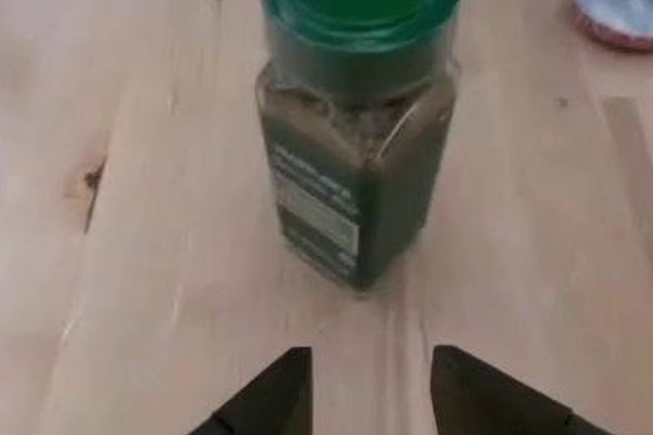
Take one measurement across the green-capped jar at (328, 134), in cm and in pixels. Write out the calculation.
Physical size ≈ 5.0 cm
Opposite edges: (264, 131), (446, 141)
Size in the image = sqrt((446 - 264)^2 + (141 - 131)^2) = 182 px
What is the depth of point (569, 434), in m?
0.069
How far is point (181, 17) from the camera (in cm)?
27.4
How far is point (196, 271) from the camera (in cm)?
20.7
